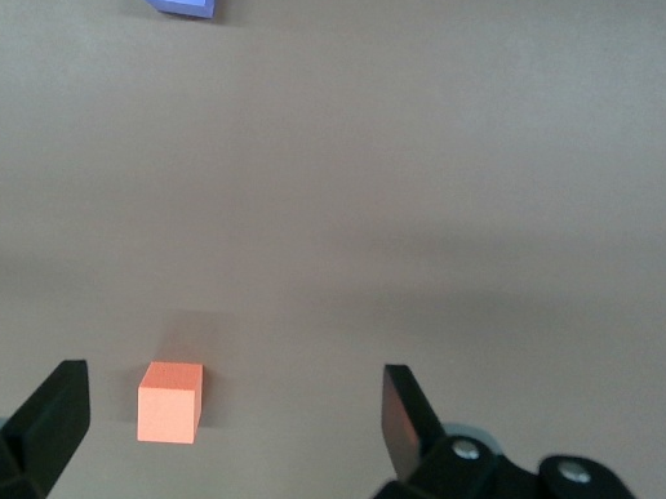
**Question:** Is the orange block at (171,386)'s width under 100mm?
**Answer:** Yes

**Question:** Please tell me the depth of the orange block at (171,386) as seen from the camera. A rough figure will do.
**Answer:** Approx. 53cm

